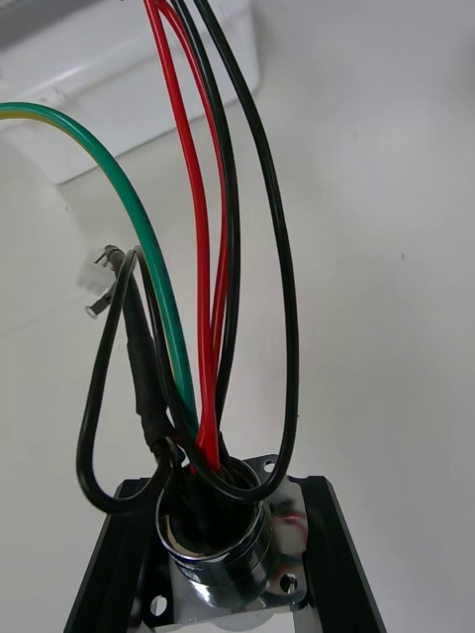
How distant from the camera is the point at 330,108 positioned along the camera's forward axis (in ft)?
1.184

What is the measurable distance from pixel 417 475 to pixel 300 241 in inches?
7.43

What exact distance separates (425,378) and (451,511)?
8.2 cm

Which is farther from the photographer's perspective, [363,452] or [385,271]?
[385,271]

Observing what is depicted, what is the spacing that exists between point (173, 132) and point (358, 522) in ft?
1.237

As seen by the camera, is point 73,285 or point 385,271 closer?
point 385,271

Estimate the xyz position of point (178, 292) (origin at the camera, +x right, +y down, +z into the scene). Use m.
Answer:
(-0.047, -0.019, 0.327)

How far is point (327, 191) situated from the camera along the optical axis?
33.0cm

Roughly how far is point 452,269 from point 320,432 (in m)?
0.154

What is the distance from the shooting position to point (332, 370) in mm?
277

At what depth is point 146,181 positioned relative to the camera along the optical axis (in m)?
0.378

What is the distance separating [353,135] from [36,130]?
279 mm

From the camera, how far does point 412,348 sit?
27.0cm

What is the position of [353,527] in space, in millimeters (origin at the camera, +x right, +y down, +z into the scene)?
(74, 133, 240)

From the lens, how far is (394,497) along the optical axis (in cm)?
24.1

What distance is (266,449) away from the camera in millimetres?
267

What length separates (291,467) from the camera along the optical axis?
260 millimetres

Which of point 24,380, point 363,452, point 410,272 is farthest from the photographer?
point 24,380

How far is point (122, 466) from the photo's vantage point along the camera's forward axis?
0.286 meters

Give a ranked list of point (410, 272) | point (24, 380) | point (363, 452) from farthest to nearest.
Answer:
point (24, 380)
point (410, 272)
point (363, 452)

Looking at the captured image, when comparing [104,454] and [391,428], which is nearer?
[391,428]

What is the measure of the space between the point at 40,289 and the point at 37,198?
110 millimetres

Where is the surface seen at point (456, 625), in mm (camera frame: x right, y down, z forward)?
(123, 172, 213)
